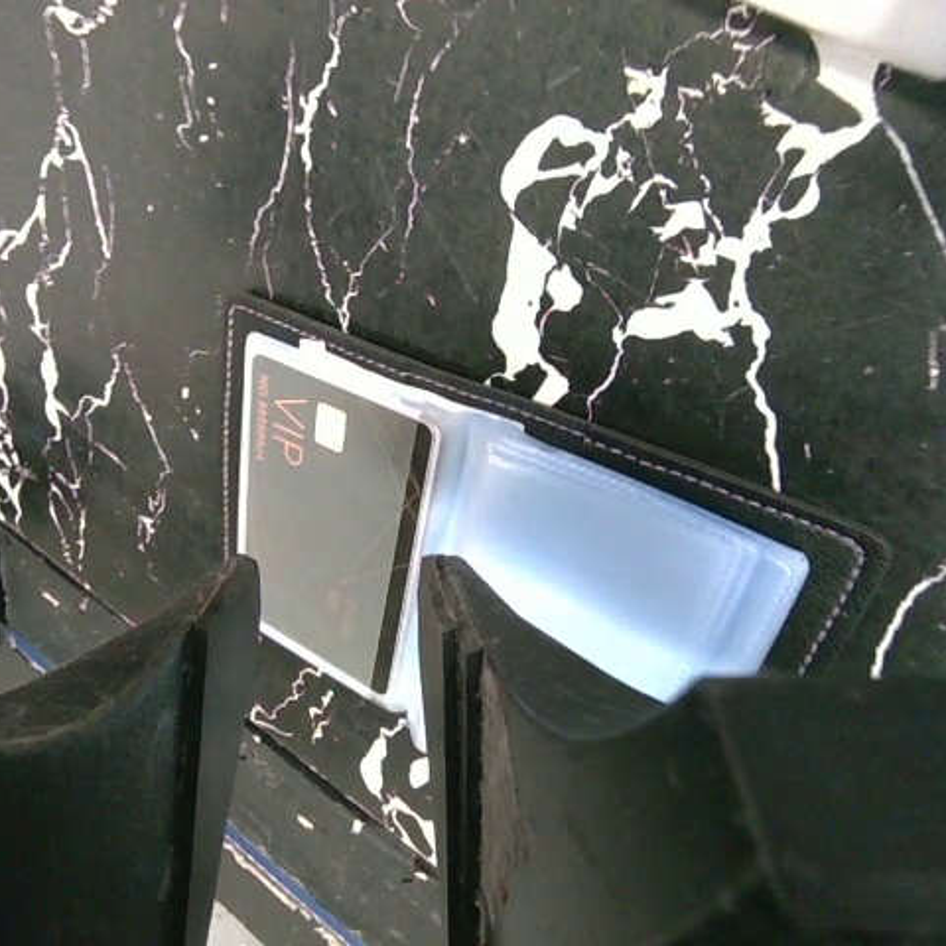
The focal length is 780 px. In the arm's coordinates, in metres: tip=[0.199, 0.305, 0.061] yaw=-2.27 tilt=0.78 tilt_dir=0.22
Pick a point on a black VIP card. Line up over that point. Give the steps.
Black VIP card: pixel (336, 462)
Spot straight below the gripper: (440, 500)
Error right in the picture ~ -0.030 m
Error up in the picture ~ 0.002 m
Picture right, in the arm's axes = (cos(yaw), sin(yaw)) = (cos(-2.27), sin(-2.27)) = (-0.644, -0.765)
Picture up, in the arm's axes = (-sin(yaw), cos(yaw)) = (0.765, -0.644)
Move = error right * picture right + error up * picture up = -0.030 * (-0.644, -0.765) + 0.002 * (0.765, -0.644) = (0.021, 0.022) m
New position = tip + move = (0.199, 0.305) + (0.021, 0.022) = (0.220, 0.327) m
Length of the move = sqrt(0.021**2 + 0.022**2) = 0.030 m
Lined up already (within 0.02 m)? 0.030 >= 0.02, so no
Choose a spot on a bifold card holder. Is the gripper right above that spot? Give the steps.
Bifold card holder: pixel (675, 572)
Spot straight below the gripper: (440, 500)
Error right in the picture ~ 0.052 m
Error up in the picture ~ 0.000 m
Picture right, in the arm's axes = (cos(yaw), sin(yaw)) = (cos(-2.27), sin(-2.27)) = (-0.644, -0.765)
Picture up, in the arm's axes = (-sin(yaw), cos(yaw)) = (0.765, -0.644)
Move = error right * picture right + error up * picture up = 0.052 * (-0.644, -0.765) + 0.000 * (0.765, -0.644) = (-0.033, -0.040) m
New position = tip + move = (0.199, 0.305) + (-0.033, -0.040) = (0.166, 0.265) m
Length of the move = sqrt((-0.033)**2 + (-0.040)**2) = 0.052 m
Lined up (within 0.02 m)? 0.052 >= 0.02, so no
